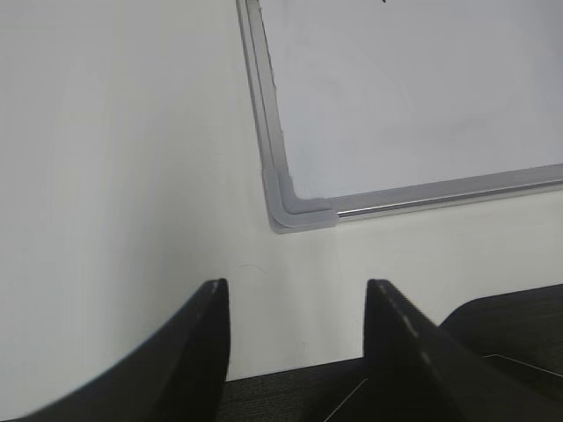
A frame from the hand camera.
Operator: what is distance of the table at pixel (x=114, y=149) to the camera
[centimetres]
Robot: 33.1 centimetres
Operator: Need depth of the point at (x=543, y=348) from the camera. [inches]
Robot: 11.4 inches
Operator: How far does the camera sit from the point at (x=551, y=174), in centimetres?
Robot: 32.1 centimetres
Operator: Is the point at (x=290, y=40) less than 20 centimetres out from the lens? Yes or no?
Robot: no
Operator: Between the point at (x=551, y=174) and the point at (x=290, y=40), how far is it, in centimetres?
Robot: 22.4 centimetres
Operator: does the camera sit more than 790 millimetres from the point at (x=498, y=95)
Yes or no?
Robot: no
